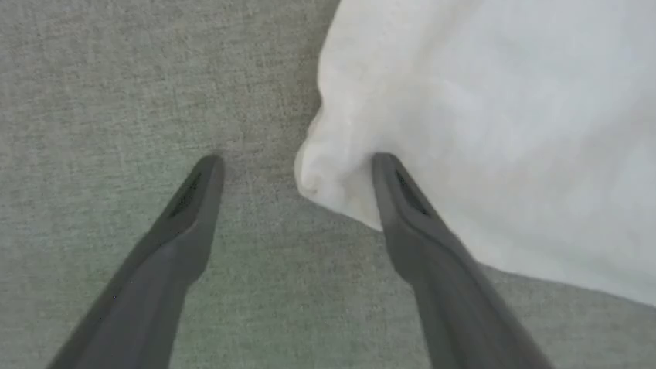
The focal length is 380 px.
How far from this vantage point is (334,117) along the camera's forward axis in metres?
0.097

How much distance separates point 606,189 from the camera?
9.9 cm

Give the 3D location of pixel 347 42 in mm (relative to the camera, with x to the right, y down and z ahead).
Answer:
(5, -36, 92)

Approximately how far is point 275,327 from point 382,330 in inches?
1.20

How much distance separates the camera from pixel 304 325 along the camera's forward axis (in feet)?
0.372

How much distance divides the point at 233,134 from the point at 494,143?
66 millimetres

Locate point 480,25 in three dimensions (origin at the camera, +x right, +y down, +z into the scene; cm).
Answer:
(3.6, -3.8, 9.0)

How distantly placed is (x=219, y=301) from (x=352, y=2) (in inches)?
3.58

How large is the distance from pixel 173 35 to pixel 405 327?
0.102m

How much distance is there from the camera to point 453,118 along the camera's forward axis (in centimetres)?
9.4

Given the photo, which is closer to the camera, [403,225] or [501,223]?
[403,225]

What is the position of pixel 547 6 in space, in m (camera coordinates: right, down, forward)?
(0.052, -0.042, 0.089)

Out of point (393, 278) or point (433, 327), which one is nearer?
point (433, 327)

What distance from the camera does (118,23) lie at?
0.093 metres

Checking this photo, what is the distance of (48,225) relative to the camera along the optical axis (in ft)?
0.358

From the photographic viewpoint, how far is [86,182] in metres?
0.105

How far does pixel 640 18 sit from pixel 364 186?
7.6cm

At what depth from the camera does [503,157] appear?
0.098 metres

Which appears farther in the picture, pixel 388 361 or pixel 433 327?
pixel 388 361

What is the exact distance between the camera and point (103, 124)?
10.0 centimetres
